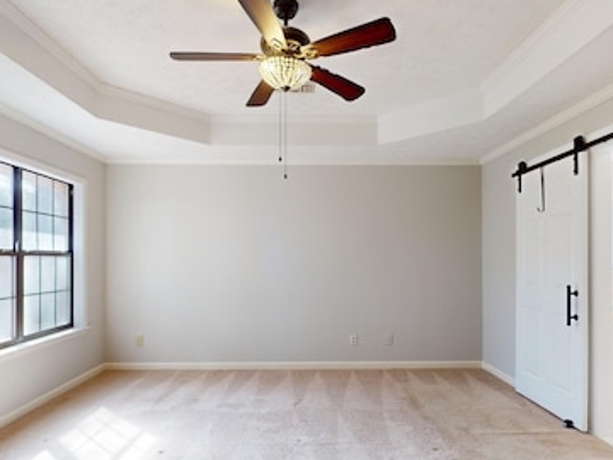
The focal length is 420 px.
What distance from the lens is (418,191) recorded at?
5074mm

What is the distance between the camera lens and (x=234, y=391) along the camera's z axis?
162 inches

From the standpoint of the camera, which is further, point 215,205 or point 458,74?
point 215,205

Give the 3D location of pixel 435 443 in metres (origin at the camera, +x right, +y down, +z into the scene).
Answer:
(0.92, 1.54, 2.93)

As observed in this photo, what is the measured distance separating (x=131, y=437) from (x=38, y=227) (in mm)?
2180

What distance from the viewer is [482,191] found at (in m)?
5.03

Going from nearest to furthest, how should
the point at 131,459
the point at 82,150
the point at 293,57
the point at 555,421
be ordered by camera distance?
1. the point at 293,57
2. the point at 131,459
3. the point at 555,421
4. the point at 82,150

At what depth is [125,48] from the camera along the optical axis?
297cm

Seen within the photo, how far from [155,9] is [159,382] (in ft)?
11.5

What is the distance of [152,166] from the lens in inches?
198

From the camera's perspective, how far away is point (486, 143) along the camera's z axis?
14.4 ft

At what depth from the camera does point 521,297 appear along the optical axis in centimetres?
406

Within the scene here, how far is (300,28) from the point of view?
2.73 metres

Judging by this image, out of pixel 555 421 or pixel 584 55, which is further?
pixel 555 421

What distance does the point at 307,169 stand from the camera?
200 inches

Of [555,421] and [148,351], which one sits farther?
[148,351]

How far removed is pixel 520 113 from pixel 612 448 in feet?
8.51

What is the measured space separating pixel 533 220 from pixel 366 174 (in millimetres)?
1899

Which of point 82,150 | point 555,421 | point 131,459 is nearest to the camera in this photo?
point 131,459

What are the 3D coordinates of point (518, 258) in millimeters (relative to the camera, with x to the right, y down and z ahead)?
(2086, 290, 4133)

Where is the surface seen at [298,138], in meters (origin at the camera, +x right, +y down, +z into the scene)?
(-0.08, -0.92, 4.41)

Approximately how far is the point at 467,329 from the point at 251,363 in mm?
2598

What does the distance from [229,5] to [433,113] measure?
2.19 metres
